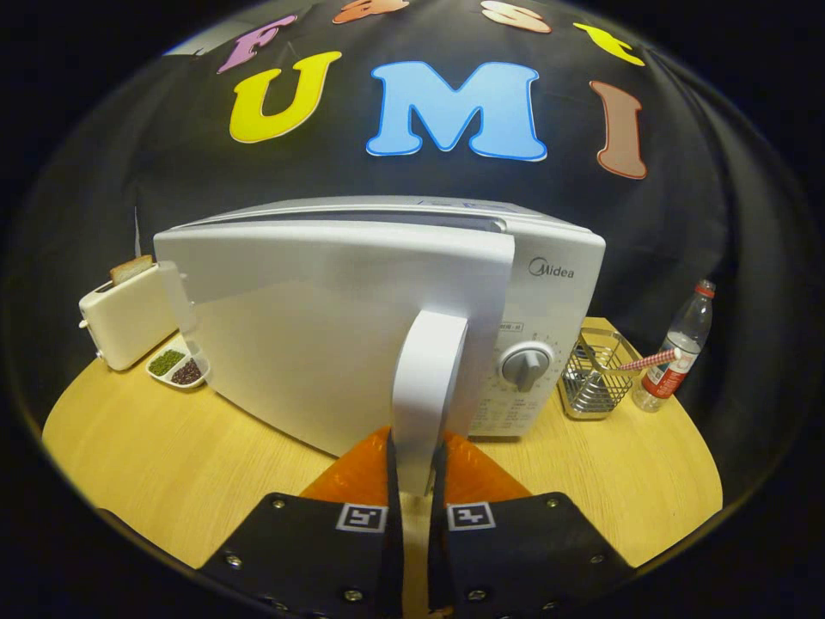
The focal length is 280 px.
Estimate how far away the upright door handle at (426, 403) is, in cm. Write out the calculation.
Physical size: about 2.0 cm
Endpoints: (392, 396), (447, 408)
Size in pixels = sqrt((447 - 392)^2 + (408 - 396)^2) = 56 px
Depth = focal length * physical size / size in pixels = 280 * 2.0 / 56 = 10.0 cm
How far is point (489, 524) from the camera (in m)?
0.06
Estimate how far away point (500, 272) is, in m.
0.10
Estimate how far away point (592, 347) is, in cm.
29.3
